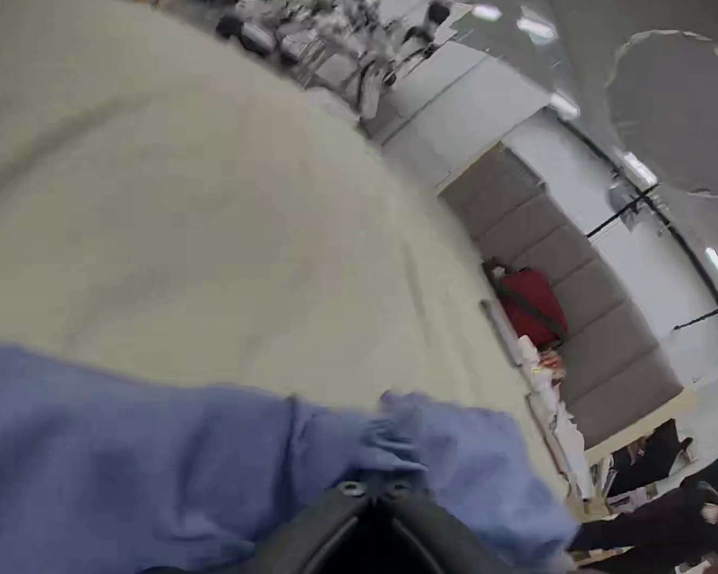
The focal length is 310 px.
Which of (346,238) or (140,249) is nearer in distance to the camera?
(140,249)

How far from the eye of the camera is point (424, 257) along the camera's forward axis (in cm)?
50.4

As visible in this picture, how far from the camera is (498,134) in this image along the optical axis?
237.9cm

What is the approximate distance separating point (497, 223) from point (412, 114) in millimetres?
2674

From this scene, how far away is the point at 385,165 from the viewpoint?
0.841 metres

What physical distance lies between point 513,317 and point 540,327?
79 millimetres

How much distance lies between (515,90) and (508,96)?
0.093m

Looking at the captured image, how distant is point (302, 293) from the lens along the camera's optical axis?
21.4cm

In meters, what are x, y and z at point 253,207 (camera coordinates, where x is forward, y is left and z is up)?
(0.237, 0.085, 0.066)

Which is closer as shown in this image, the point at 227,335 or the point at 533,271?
the point at 227,335

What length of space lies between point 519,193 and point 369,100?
178.5 centimetres

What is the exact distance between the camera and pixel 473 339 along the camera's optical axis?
44.4cm

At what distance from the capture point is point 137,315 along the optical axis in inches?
4.55

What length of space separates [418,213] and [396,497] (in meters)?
0.683

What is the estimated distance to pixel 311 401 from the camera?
0.522 ft

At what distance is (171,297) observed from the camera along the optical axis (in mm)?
135

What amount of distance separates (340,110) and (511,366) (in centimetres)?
225.2

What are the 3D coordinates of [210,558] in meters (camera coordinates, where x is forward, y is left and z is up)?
(0.067, 0.053, -0.088)

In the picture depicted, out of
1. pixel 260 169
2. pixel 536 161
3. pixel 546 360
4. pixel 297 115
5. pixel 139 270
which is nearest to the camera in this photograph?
pixel 139 270

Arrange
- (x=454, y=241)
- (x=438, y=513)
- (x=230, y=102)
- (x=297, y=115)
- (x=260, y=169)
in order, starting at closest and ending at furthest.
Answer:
(x=438, y=513), (x=260, y=169), (x=230, y=102), (x=297, y=115), (x=454, y=241)

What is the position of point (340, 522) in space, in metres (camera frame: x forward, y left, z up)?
(0.069, 0.006, -0.066)

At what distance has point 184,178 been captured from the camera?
0.195 m

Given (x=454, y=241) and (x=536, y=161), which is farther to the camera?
(x=536, y=161)
